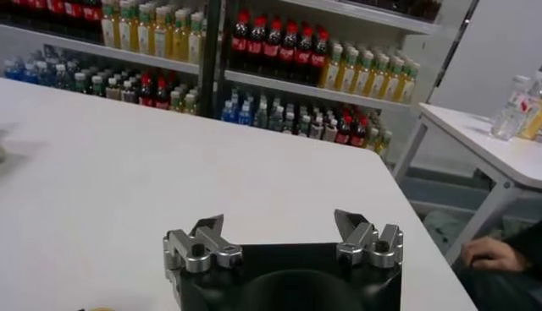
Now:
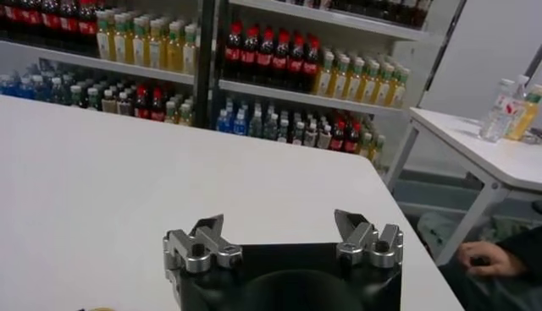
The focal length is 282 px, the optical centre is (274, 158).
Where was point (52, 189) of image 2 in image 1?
[50, 175]
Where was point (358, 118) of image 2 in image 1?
[365, 113]
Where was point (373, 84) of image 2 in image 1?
[381, 78]
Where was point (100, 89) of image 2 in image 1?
[104, 77]
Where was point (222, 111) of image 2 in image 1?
[227, 103]
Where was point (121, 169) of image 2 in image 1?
[122, 157]
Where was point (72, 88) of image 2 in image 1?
[76, 75]
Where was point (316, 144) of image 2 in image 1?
[321, 138]
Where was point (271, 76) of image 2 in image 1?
[278, 68]
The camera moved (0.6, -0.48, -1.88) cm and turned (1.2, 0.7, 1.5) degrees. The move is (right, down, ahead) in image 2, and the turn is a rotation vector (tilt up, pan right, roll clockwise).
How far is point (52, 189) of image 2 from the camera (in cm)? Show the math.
Match in image 1: (50, 175)
Lens distortion: small
Corrected for the turn = (50, 175) rotated by (-1.2, -0.7, -1.5) degrees = (45, 187)
Parallax in x = 45 − 52 = -7 px, too small to triangulate
Depth ≈ 38.0 cm
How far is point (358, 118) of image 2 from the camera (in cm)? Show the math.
Match in image 1: (365, 113)
Lens distortion: small
Corrected for the turn = (365, 113) rotated by (-1.2, -0.7, -1.5) degrees = (360, 117)
Parallax in x = 360 − 358 = 2 px, too small to triangulate
Depth ≈ 152.0 cm
